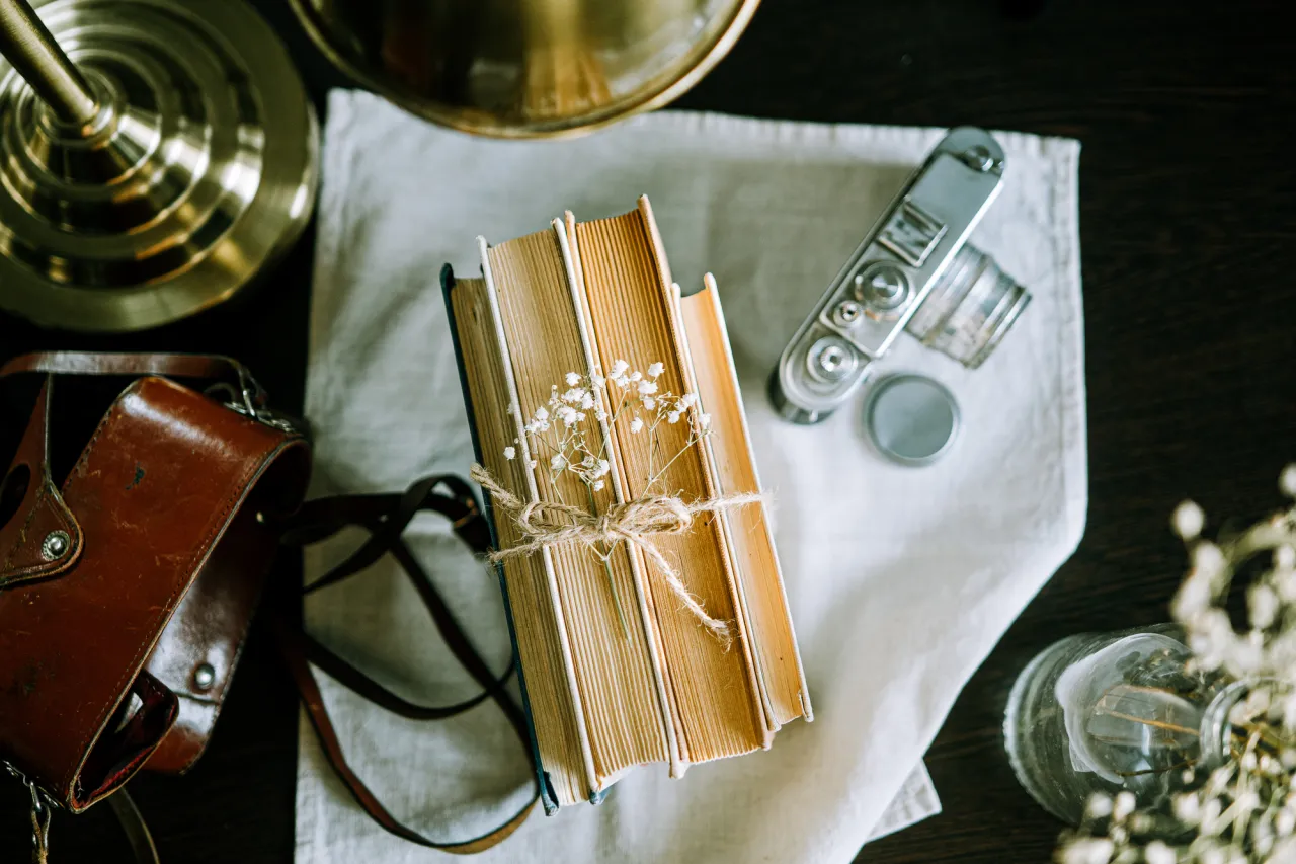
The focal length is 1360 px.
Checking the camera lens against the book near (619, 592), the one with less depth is the book.
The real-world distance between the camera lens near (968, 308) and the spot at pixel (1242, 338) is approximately 5 inches.
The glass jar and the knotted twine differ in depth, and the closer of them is the knotted twine.
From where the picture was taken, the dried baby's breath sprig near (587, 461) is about 19 inches away.
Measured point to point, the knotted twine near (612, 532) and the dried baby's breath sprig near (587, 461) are 1 inch apart.
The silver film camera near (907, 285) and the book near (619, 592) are 7 inches apart.
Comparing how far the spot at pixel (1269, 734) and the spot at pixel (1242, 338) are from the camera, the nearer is the spot at pixel (1269, 734).
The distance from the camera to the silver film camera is 22 inches.
